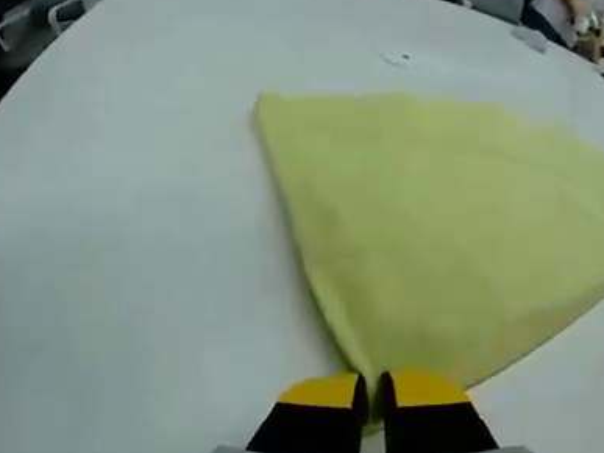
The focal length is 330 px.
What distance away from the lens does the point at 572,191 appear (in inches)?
8.55

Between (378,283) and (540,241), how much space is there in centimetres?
12.5

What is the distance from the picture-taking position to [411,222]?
0.573 ft

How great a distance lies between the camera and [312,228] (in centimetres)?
16.5

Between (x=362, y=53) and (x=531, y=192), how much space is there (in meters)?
0.240

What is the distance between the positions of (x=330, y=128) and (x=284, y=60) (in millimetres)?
129

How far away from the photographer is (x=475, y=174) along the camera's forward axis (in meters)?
0.210

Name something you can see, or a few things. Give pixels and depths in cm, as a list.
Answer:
- garment (454, 227): 17.6 cm
- white worktop (105, 242): 15.2 cm

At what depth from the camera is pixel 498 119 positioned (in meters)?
0.271

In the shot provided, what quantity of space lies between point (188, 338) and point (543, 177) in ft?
0.923

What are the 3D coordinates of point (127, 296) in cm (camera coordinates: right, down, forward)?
(-8.2, 3.1, 13.6)

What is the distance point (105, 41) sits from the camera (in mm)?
321

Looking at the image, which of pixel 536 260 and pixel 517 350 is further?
pixel 536 260

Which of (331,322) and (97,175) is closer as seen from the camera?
(331,322)

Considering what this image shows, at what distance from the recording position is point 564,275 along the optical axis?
0.159 metres

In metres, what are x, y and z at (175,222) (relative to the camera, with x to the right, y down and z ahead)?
(-0.067, -0.002, 0.165)

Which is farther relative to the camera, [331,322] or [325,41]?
[325,41]

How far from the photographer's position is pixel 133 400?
108mm
